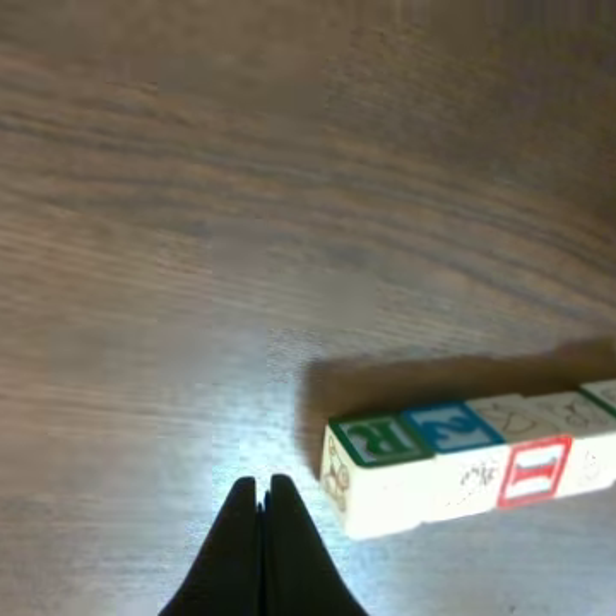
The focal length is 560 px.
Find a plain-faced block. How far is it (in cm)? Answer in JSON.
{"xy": [584, 420], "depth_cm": 22.1}
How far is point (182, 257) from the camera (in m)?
0.166
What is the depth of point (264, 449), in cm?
20.4
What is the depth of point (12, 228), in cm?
14.9
